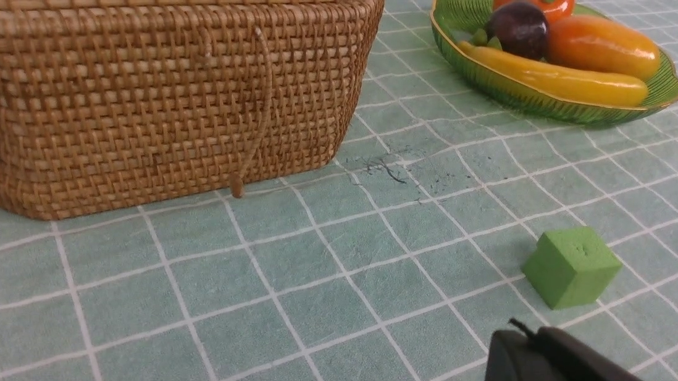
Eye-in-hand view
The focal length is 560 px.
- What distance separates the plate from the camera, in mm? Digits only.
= 626
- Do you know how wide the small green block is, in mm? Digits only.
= 51
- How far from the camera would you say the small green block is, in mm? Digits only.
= 332
